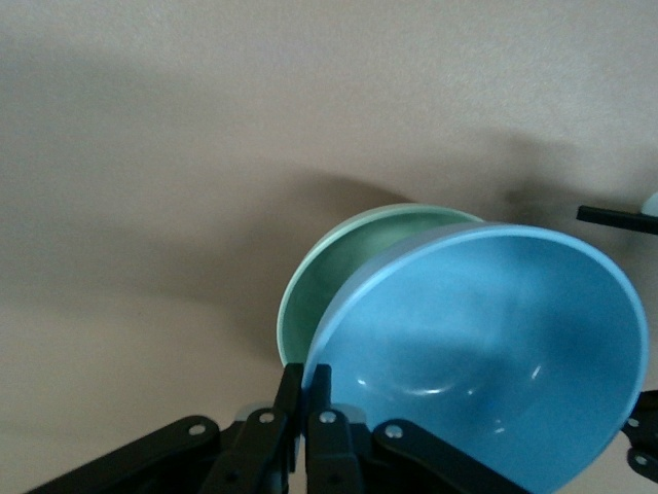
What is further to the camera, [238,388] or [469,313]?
[238,388]

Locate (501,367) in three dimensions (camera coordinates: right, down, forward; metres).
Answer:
(0.081, 0.056, 0.189)

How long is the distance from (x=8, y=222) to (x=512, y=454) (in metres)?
0.292

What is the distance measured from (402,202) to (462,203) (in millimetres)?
36

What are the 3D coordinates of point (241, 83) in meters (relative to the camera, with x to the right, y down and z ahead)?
(-0.047, -0.087, 0.206)

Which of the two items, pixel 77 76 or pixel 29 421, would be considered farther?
pixel 29 421

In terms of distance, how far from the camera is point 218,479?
0.086 meters

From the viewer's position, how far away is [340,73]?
0.678 ft

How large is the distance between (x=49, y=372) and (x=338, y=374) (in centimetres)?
21.3

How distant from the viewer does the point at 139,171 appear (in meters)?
0.220

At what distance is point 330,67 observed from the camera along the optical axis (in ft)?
0.673

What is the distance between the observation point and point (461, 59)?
0.678ft

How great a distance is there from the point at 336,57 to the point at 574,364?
0.598 ft

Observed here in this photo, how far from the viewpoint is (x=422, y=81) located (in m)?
0.210

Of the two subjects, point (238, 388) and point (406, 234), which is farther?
point (238, 388)

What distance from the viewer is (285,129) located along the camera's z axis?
215 millimetres

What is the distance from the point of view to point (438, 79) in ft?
0.688

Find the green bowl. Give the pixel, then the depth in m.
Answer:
[330, 279], 0.225 m
